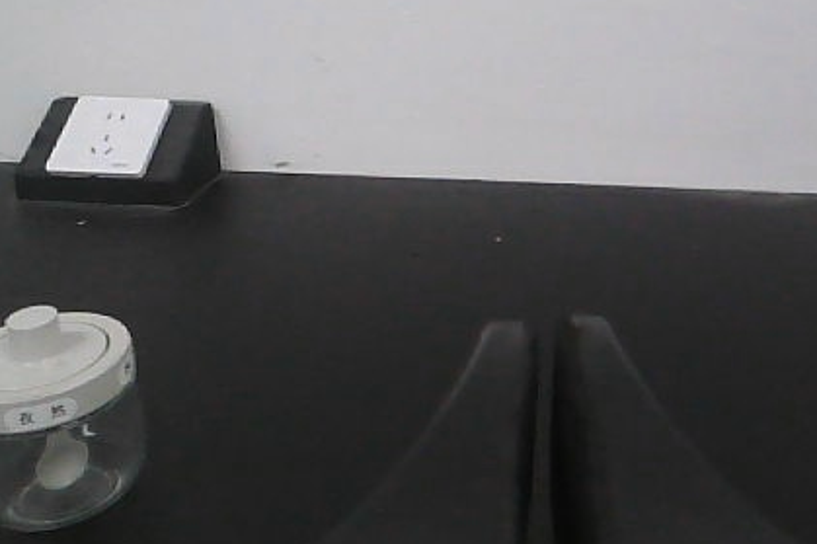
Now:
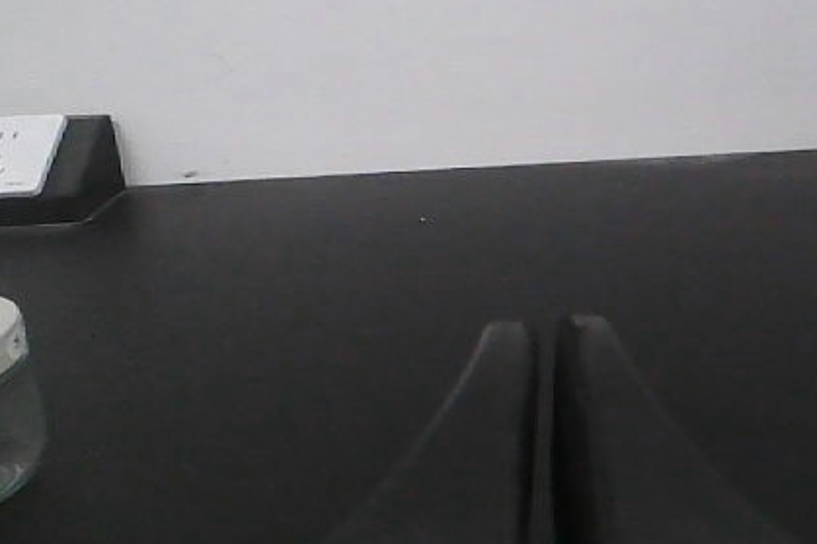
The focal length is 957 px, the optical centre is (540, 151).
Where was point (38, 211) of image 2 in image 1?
[140, 192]
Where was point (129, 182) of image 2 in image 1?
[225, 167]
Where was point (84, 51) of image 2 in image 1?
[192, 40]
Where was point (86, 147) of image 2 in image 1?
[188, 134]
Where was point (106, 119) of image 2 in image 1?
[207, 107]
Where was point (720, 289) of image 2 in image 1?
[784, 352]
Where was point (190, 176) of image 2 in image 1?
[282, 166]
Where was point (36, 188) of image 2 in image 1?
[140, 171]
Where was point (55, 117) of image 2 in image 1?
[161, 102]
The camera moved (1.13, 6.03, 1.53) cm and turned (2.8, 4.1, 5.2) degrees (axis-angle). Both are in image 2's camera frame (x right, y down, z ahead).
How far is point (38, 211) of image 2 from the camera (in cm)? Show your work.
Match in image 1: (140, 192)
Lens distortion: small
With the camera's turn undone = (140, 192) rotated by (-2.8, -4.1, -5.2) degrees = (63, 282)
Parallax in y = 282 - 211 = 71 px
Pixels from centre = 282 - 151 = 131 px
Depth = (focal length × move down - pixels from centre × move ahead) / parallax = (957 × 6.03 - 131 × 1.53) / 71 = (5770.71 - 200.43) / 71 = 5570.28 / 71 = 78.5 cm
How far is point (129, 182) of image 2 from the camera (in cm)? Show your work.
Match in image 1: (225, 167)
Lens distortion: small
With the camera's turn undone = (225, 167) rotated by (-2.8, -4.1, -5.2) degrees = (151, 247)
Parallax in y = 247 - 182 = 65 px
Pixels from centre = 247 - 151 = 96 px
Depth = (focal length × move down - pixels from centre × move ahead) / parallax = (957 × 6.03 - 96 × 1.53) / 65 = (5770.71 - 146.88) / 65 = 5623.83 / 65 = 86.5 cm
